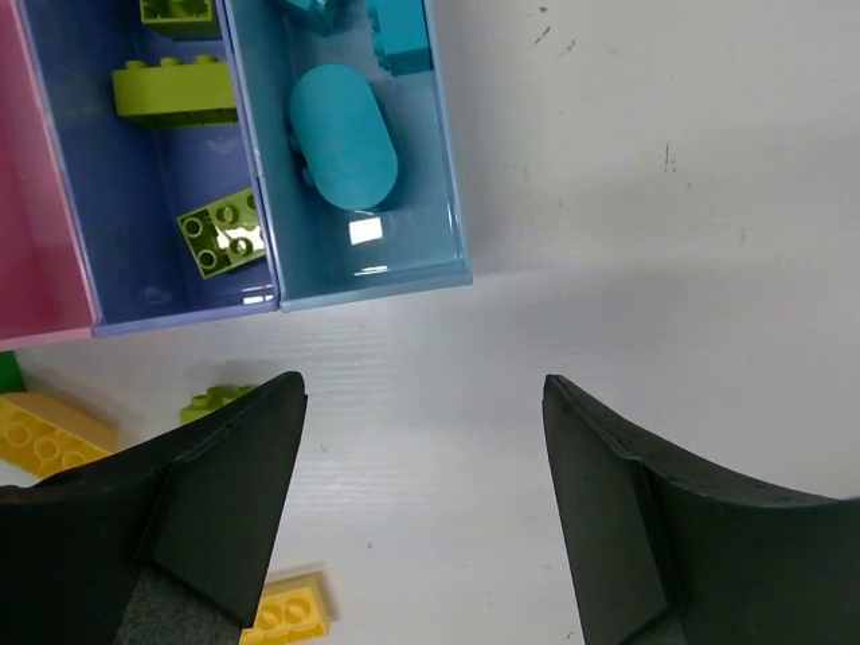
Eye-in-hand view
**Horizontally in the photo, is the path from the long yellow lego at pixel (49, 437) to the lime green lego at pixel (222, 234) to the right or to the left?**
right

**Using the lime green lego at pixel (222, 234) as the anchor, which vertical direction in the image is the long yellow lego at pixel (49, 437)? Answer up or down.**
down

**Would the gripper's fingertips be past the lime green lego at pixel (222, 234) after a 50 millimetres push forward?**
No.

